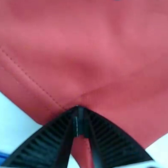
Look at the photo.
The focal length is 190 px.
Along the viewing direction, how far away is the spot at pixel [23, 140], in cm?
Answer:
Approximately 14 cm.
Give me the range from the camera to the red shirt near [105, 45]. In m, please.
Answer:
Maybe 0.12 m.
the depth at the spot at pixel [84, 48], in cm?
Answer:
Close to 12 cm.
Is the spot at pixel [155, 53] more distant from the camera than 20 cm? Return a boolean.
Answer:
false
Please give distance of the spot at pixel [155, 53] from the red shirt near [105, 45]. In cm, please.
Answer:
I get 4 cm.
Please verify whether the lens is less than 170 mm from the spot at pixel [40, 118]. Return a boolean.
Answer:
true
